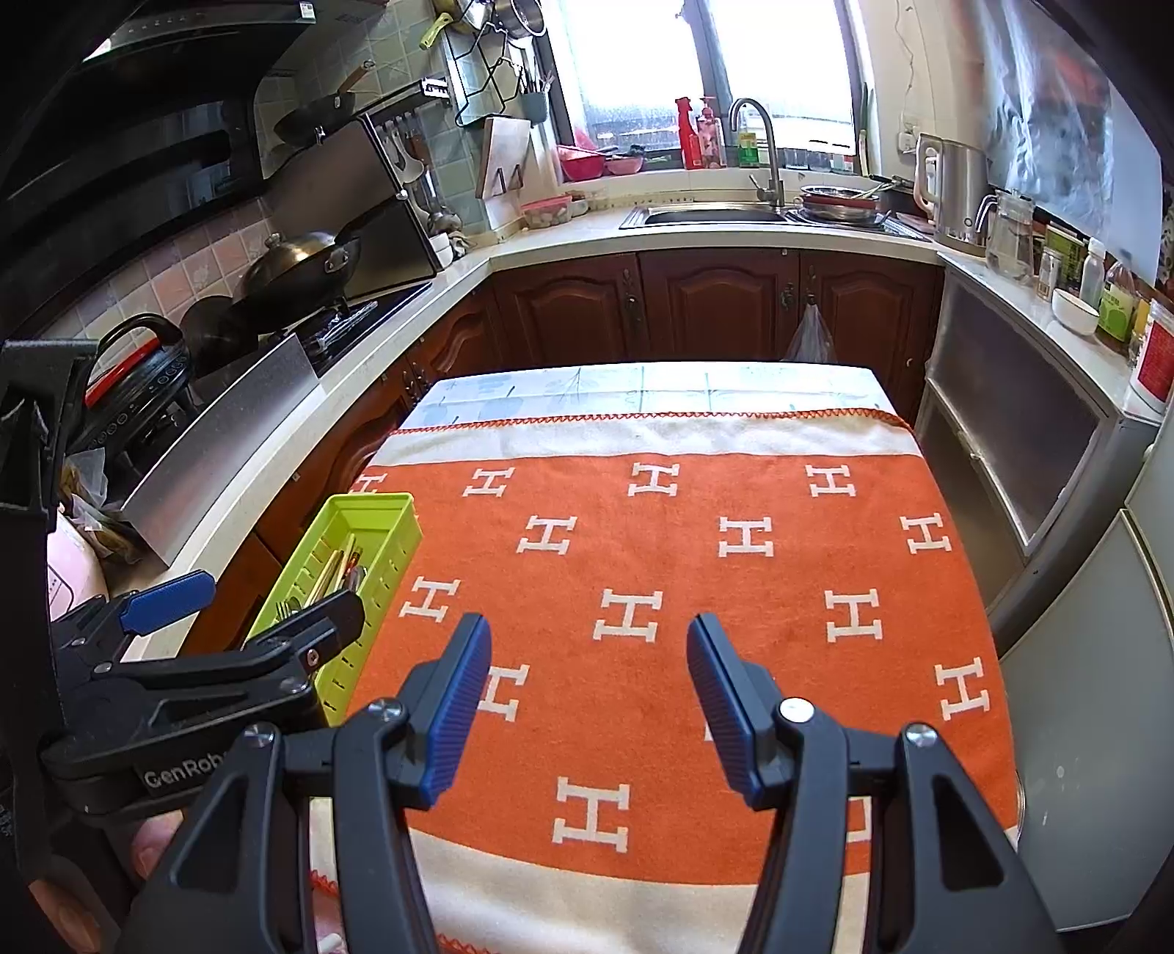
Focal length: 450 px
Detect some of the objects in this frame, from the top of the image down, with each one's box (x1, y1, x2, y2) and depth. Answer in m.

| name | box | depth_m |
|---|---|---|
| metal faucet | [729, 97, 785, 209] | 1.005 |
| red spray bottle | [676, 97, 703, 170] | 1.055 |
| clear plastic bottle | [697, 98, 726, 168] | 1.017 |
| white cutting board | [478, 117, 531, 200] | 0.883 |
| red plastic bowl | [558, 146, 607, 182] | 1.169 |
| white bowl | [429, 233, 454, 269] | 0.897 |
| black wok | [233, 233, 361, 334] | 0.590 |
| orange tablecloth | [352, 411, 1016, 953] | 0.232 |
| green plastic basket | [247, 493, 421, 726] | 0.439 |

